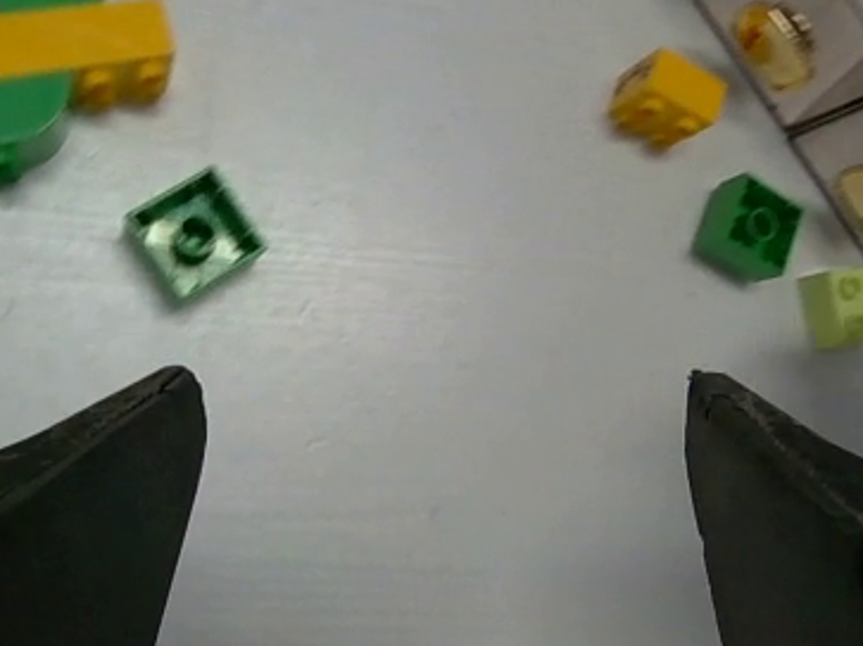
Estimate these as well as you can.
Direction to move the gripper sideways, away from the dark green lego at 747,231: left.
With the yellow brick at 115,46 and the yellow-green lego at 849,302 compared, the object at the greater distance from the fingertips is the yellow-green lego.
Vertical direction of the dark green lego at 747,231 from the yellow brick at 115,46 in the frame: down
